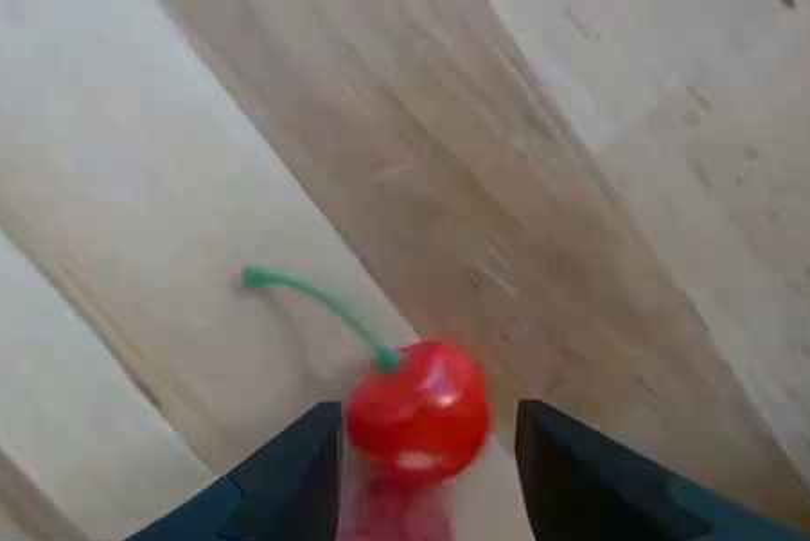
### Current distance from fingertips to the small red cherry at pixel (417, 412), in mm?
6mm

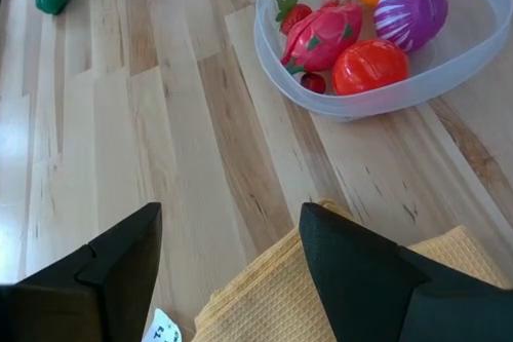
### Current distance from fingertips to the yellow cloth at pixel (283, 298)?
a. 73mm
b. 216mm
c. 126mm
c

